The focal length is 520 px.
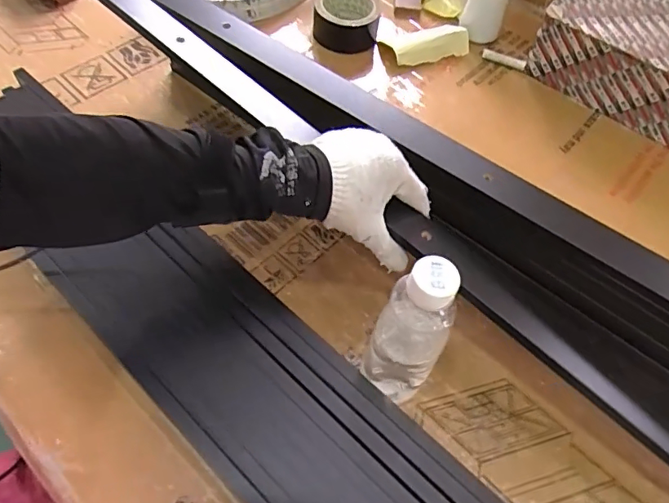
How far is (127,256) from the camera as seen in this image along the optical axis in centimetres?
49.8

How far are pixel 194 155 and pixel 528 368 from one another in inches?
14.56

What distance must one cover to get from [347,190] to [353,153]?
0.118 feet

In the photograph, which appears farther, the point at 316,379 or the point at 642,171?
the point at 642,171

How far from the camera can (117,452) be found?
0.447 meters

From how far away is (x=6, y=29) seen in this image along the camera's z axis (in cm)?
68.5

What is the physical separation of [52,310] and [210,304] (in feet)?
0.508

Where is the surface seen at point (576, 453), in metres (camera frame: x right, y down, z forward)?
(0.216, 0.178, 0.475)

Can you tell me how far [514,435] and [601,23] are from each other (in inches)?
19.64

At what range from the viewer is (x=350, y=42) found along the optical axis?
28.50 inches

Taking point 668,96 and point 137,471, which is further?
point 668,96

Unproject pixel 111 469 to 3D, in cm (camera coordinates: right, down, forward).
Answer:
(-18.0, 17.3, 44.3)

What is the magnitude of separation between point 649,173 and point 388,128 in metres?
0.395

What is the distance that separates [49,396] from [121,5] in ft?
1.242

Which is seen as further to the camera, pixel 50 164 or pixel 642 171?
pixel 642 171

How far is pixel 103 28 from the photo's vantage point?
0.704m

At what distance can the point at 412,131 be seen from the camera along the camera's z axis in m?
0.471

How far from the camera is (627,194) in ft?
2.079

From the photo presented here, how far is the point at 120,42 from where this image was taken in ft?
2.270

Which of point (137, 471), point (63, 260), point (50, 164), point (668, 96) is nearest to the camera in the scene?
point (50, 164)

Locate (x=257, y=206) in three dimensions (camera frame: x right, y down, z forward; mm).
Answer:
(-62, -37, 416)

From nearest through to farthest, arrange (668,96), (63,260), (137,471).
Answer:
(137,471)
(63,260)
(668,96)

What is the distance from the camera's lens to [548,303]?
1.567 feet
